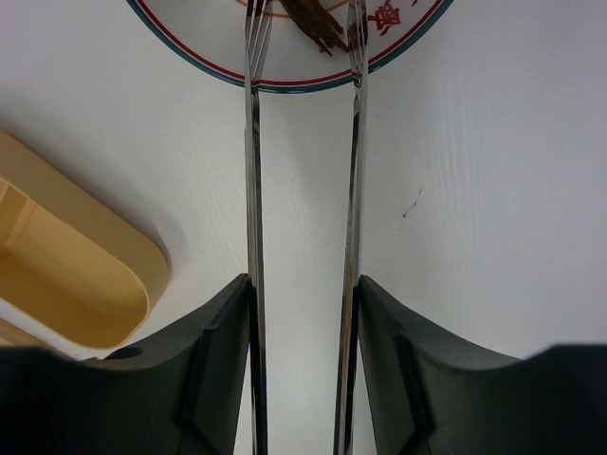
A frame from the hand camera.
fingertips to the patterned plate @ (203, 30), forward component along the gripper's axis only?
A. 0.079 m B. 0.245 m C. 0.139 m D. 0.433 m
C
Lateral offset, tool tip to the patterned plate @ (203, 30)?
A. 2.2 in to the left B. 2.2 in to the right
A
